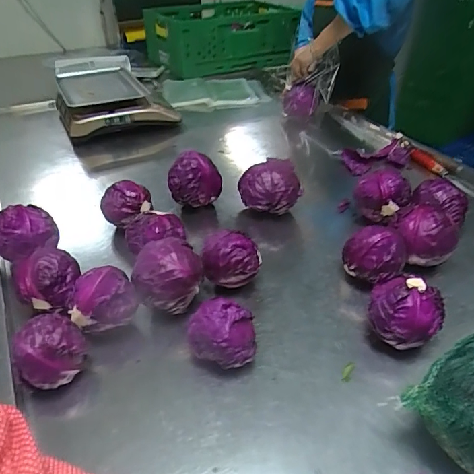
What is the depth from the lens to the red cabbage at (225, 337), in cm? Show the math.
Edges: (222, 297), (222, 368)
Real span across the line of sight ≈ 10.5 cm
Apparent span = 368 - 297 = 71 px
Focal length ≈ 410 px
Depth = focal length × real span / apparent span = 410 × 10.5 / 71 = 60.6 cm
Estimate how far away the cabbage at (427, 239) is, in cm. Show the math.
Edges: (394, 226), (459, 227)
Real span across the line of sight ≈ 12.1 cm
Apparent span = √((459 - 394)² + (227 - 226)²) = 65 px
Depth = focal length × real span / apparent span = 410 × 12.1 / 65 = 76.3 cm
